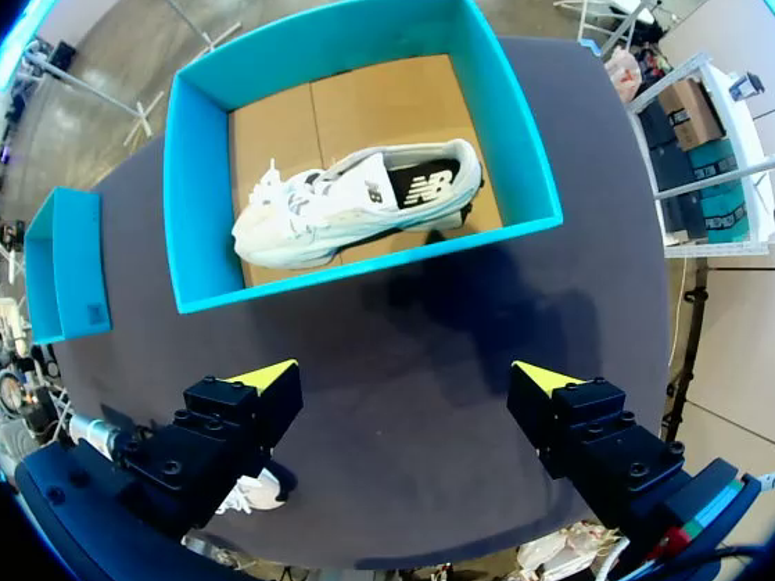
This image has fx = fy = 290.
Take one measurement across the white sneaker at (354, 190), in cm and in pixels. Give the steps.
Physical span ≈ 8.3 cm
Opposite edges: (348, 156), (363, 240)
Apparent span = √((363 - 348)² + (240 - 156)²) = 85 px
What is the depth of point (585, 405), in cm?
6.0
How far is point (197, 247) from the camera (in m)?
0.27
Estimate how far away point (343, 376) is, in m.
0.36
